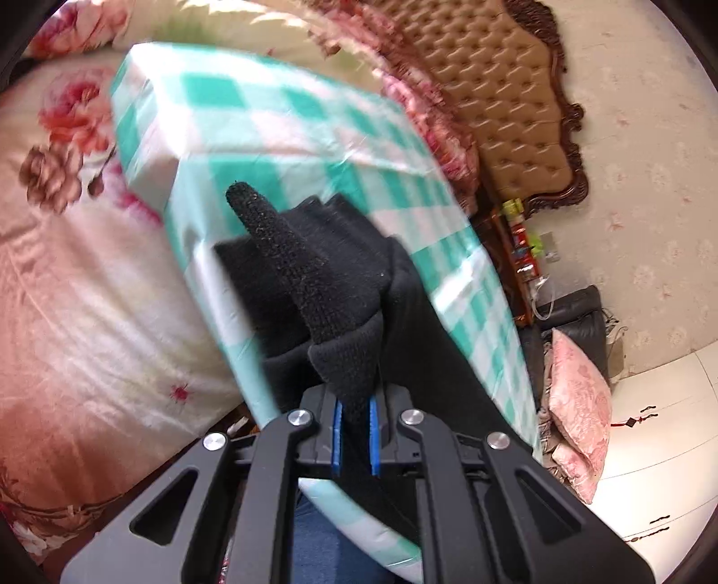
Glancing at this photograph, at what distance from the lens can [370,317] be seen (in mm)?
107

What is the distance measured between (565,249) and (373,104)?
139.1cm

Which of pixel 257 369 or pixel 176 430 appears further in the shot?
pixel 176 430

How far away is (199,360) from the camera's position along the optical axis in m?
0.228

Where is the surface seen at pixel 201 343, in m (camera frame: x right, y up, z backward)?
(-0.149, -0.045, -0.231)

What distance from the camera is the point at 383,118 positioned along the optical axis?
1.278 feet

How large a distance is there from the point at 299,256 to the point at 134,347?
0.200 m

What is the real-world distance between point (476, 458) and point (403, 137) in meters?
0.492

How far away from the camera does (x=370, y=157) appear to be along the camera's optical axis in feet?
0.980

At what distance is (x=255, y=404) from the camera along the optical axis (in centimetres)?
14.2

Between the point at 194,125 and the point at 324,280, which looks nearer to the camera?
the point at 324,280

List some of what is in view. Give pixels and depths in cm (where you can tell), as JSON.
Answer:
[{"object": "floral bedspread", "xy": [81, 288]}, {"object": "cluttered nightstand", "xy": [521, 252], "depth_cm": 116.0}, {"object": "tufted headboard", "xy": [507, 103], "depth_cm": 100.7}]

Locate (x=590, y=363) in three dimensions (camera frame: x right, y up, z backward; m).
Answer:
(1.055, -0.307, -0.911)

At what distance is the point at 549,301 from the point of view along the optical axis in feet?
4.052

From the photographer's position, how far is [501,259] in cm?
106.1

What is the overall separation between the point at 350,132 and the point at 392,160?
0.292 ft

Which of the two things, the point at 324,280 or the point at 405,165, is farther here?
the point at 405,165

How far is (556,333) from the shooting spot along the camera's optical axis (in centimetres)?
106.8
